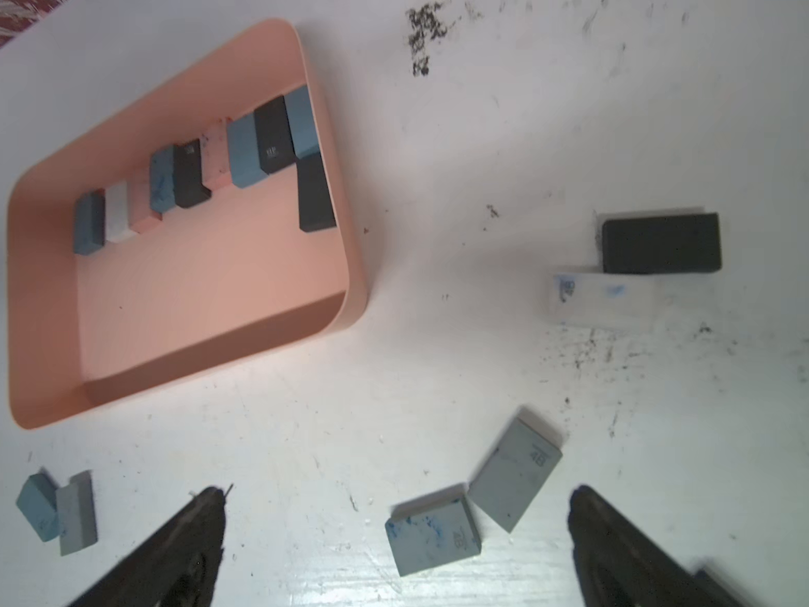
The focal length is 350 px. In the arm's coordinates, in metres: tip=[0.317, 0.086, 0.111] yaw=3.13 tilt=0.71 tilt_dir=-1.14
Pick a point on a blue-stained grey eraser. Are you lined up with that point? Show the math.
Blue-stained grey eraser: at (432, 537)
Spot straight below the gripper: (462, 440)
Error right in the image ~ -0.014 m
Error up in the image ~ -0.044 m
Image right, in the arm's axes = (cos(yaw), sin(yaw)) = (cos(3.13), sin(3.13)) = (-1.000, 0.012)
Image up, in the arm's axes = (-sin(yaw), cos(yaw)) = (-0.012, -1.000)
Move = error right * image right + error up * image up = -0.014 * (-1.000, 0.012) + (-0.044) * (-0.012, -1.000) = (0.015, 0.044) m
New position = tip + move = (0.317, 0.086) + (0.015, 0.044) = (0.332, 0.130) m
Length of the move = sqrt(0.015**2 + 0.044**2) = 0.046 m
Lined up (within 0.02 m)? 0.046 >= 0.02, so no
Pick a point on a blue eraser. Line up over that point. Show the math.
Blue eraser: at (298, 100)
Spot straight below the gripper: (462, 440)
Error right in the image ~ -0.101 m
Error up in the image ~ 0.200 m
Image right, in the arm's axes = (cos(yaw), sin(yaw)) = (cos(3.13), sin(3.13)) = (-1.000, 0.012)
Image up, in the arm's axes = (-sin(yaw), cos(yaw)) = (-0.012, -1.000)
Move = error right * image right + error up * image up = -0.101 * (-1.000, 0.012) + 0.200 * (-0.012, -1.000) = (0.099, -0.201) m
New position = tip + move = (0.317, 0.086) + (0.099, -0.201) = (0.416, -0.115) m
Length of the move = sqrt(0.099**2 + (-0.201)**2) = 0.224 m
Lined up already (within 0.02 m)? 0.224 >= 0.02, so no
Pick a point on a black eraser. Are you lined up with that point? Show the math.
Black eraser: at (664, 244)
Spot straight below the gripper: (462, 440)
Error right in the image ~ 0.097 m
Error up in the image ~ 0.089 m
Image right, in the arm's axes = (cos(yaw), sin(yaw)) = (cos(3.13), sin(3.13)) = (-1.000, 0.012)
Image up, in the arm's axes = (-sin(yaw), cos(yaw)) = (-0.012, -1.000)
Move = error right * image right + error up * image up = 0.097 * (-1.000, 0.012) + 0.089 * (-0.012, -1.000) = (-0.098, -0.088) m
New position = tip + move = (0.317, 0.086) + (-0.098, -0.088) = (0.219, -0.002) m
Length of the move = sqrt((-0.098)**2 + (-0.088)**2) = 0.132 m
Lined up (within 0.02 m)? 0.132 >= 0.02, so no
